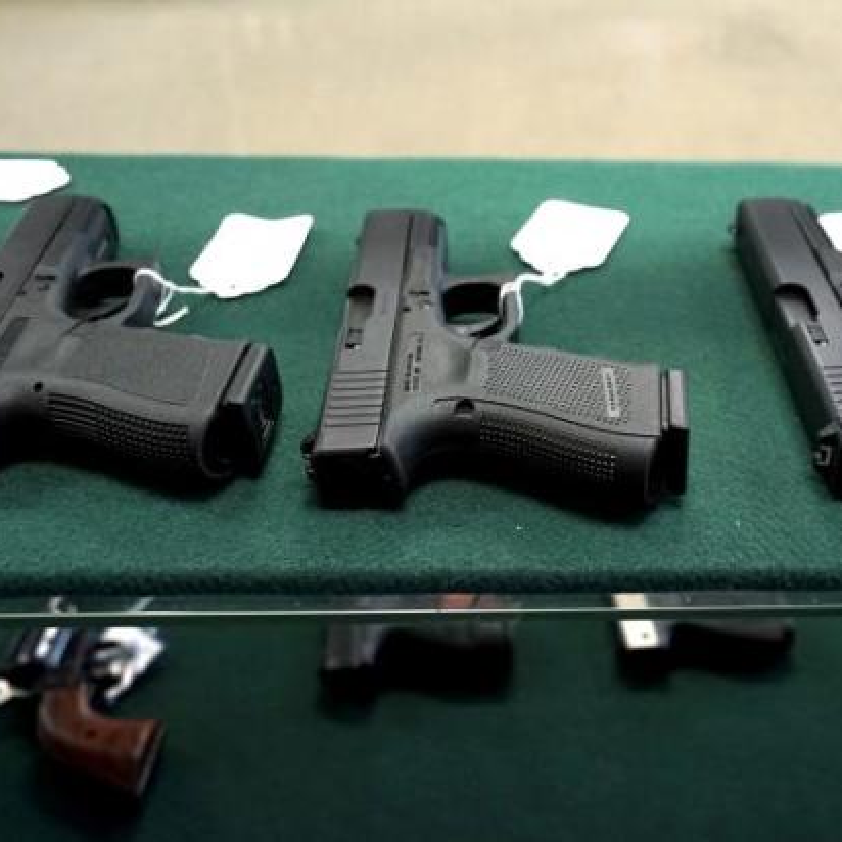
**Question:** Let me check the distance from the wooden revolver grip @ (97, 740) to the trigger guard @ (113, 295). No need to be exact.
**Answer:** 0.20 m

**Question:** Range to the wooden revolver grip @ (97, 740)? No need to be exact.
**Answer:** 0.49 m

